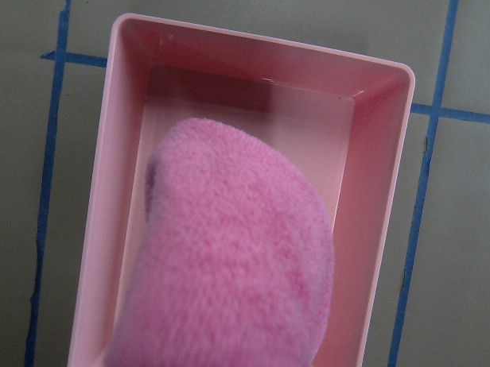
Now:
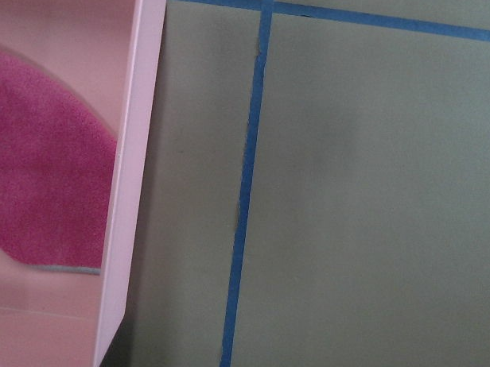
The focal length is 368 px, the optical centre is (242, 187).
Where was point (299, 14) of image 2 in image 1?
[460, 118]
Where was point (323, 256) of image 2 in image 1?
[467, 310]
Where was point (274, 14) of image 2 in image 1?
[440, 118]
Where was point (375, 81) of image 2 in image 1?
out of view
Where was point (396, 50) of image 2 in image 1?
out of view
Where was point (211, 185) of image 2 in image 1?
[383, 255]
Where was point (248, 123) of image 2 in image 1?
[415, 206]
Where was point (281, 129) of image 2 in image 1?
[441, 211]
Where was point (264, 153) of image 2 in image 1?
[426, 230]
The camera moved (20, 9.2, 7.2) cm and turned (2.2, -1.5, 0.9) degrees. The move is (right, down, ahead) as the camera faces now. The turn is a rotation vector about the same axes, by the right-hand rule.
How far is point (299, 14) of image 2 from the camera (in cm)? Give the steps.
In image 1: (460, 118)
Lens distortion: small
With the camera's turn undone = (460, 118) rotated by (-2.2, 1.5, -0.9) degrees = (471, 128)
Disparity in x = 471 - 299 = 172 px
Pixels from centre = 471 - 242 = 229 px
Depth = (focal length * move right - pixels from centre * move ahead) / disparity = (368 * 20 - 229 * 7.2) / 172 = (7360 - 1648.8) / 172 = 5711.2 / 172 = 33.2 cm
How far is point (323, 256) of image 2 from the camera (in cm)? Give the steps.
In image 1: (467, 310)
Lens distortion: small
With the camera's turn undone = (467, 310) rotated by (-2.2, 1.5, -0.9) degrees = (486, 324)
Disparity in x = 486 - 323 = 163 px
Pixels from centre = 486 - 242 = 244 px
Depth = (focal length * move right - pixels from centre * move ahead) / disparity = (368 * 20 - 244 * 7.2) / 163 = (7360 - 1756.8) / 163 = 5603.2 / 163 = 34.4 cm
